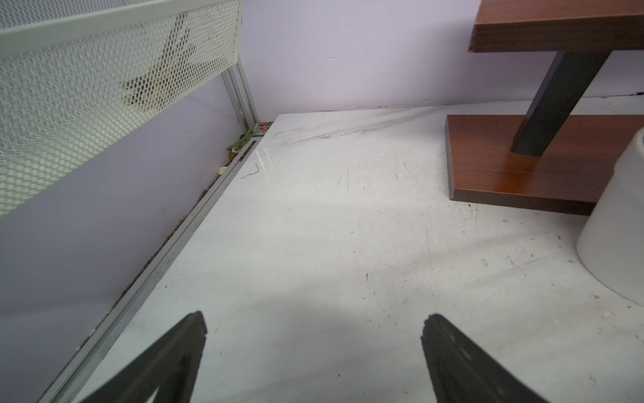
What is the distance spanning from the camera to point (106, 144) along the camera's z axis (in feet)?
0.488

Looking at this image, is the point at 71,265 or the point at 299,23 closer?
the point at 71,265

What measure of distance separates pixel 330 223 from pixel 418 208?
0.093 metres

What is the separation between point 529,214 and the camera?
209 mm

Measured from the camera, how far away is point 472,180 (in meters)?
0.229

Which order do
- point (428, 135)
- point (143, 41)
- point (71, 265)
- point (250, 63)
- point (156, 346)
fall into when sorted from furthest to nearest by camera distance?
point (250, 63) > point (428, 135) > point (71, 265) > point (143, 41) > point (156, 346)

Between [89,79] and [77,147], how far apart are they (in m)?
0.038

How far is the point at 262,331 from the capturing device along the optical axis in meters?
0.179

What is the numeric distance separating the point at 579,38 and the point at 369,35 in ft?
0.927

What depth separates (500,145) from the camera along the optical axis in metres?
0.256

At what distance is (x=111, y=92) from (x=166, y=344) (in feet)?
0.465

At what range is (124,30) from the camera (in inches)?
4.84

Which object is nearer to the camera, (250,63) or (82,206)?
(82,206)

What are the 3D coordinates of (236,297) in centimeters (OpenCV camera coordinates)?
(-7.3, 8.3, 20.3)

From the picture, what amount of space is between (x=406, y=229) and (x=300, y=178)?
150 millimetres

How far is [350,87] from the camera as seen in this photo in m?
0.406

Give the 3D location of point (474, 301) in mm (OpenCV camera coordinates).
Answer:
(116, 71, 167)

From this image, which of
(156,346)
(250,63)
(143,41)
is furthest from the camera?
(250,63)

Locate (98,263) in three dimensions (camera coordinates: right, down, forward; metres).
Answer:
(-0.242, 0.066, 0.248)

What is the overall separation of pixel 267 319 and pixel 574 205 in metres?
0.279

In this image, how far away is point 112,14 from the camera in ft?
0.364

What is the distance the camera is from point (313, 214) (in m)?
0.256
